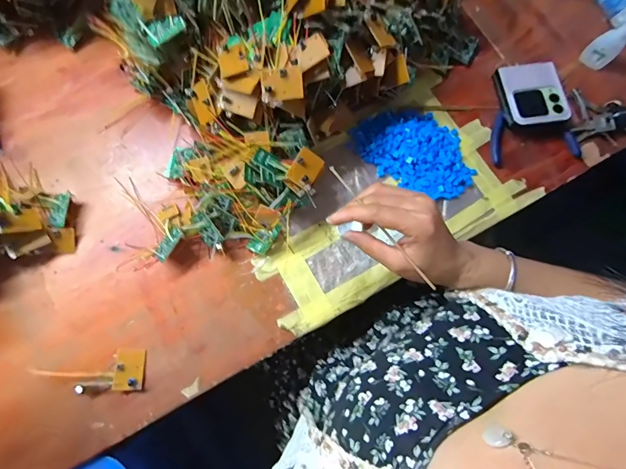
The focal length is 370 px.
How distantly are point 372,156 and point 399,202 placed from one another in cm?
17.6

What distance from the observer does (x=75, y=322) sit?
0.421 meters

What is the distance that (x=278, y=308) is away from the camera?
0.446m

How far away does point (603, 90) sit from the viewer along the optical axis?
0.571m

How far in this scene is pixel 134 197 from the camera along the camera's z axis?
464 millimetres

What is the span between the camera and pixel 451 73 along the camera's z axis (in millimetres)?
544

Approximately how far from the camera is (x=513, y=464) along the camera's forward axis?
20.5 cm

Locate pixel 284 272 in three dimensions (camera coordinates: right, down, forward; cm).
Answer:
(-3.6, 4.7, 45.5)

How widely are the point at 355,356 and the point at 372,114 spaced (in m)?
0.323

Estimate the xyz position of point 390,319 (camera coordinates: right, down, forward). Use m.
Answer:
(0.097, 0.109, 0.481)

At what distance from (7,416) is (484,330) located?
0.499m

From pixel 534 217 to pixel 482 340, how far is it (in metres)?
0.882

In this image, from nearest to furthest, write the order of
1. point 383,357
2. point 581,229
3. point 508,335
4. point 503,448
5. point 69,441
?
point 503,448 < point 508,335 < point 383,357 < point 69,441 < point 581,229

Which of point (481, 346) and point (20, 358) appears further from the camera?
point (20, 358)

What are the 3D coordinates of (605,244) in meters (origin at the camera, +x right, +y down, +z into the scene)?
(0.723, 0.024, 0.974)

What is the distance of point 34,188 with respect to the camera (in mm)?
452

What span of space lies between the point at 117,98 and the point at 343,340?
451 millimetres

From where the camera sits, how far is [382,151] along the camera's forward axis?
0.495 metres

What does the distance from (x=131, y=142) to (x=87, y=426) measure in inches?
13.64

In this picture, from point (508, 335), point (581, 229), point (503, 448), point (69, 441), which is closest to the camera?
point (503, 448)

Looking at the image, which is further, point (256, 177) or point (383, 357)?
point (256, 177)

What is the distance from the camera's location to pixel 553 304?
29.9cm
